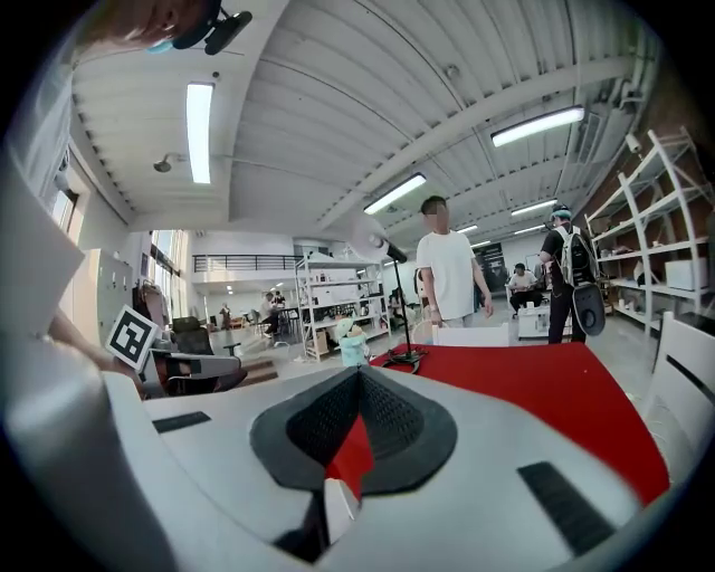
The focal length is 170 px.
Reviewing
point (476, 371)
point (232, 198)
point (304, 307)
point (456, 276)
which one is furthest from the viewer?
point (304, 307)

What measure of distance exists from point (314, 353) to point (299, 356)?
1.143ft

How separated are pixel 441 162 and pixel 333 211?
2.13 metres

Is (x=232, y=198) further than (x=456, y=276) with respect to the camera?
Yes

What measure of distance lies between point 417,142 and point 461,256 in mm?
1663

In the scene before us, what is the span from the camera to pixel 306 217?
3.38 metres

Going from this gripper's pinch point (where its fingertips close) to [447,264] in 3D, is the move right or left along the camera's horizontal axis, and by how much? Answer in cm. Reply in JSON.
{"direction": "right", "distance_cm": 62.9}

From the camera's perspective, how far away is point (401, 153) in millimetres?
1870

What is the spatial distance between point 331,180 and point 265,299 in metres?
3.50

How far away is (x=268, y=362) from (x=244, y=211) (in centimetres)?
278.1

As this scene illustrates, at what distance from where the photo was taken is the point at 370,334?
150.23 inches

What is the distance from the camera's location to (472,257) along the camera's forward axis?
3.852 ft

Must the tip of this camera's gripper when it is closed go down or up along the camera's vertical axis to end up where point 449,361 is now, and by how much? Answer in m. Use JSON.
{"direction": "down", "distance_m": 0.229}

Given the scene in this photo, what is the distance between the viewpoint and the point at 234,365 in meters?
0.20

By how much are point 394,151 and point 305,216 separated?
7.202ft

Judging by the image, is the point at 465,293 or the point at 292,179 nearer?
the point at 465,293

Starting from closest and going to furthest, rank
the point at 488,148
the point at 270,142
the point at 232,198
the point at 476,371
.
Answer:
1. the point at 476,371
2. the point at 270,142
3. the point at 488,148
4. the point at 232,198

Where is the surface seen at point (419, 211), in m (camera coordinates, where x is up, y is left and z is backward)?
(1.785, -1.420, -3.816)

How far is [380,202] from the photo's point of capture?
2570mm

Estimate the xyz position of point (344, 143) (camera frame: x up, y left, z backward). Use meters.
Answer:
(1.727, 0.206, -1.701)

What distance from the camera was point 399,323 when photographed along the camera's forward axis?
4.72 meters

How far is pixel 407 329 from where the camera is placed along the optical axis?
649 millimetres

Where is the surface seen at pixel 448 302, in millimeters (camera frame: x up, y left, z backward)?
(-130, -642, -1158)

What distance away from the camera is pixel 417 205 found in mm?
3484

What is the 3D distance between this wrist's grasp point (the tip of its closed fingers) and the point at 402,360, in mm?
574

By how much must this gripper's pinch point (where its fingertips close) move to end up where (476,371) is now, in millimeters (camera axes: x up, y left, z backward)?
(-218, -364, -323)
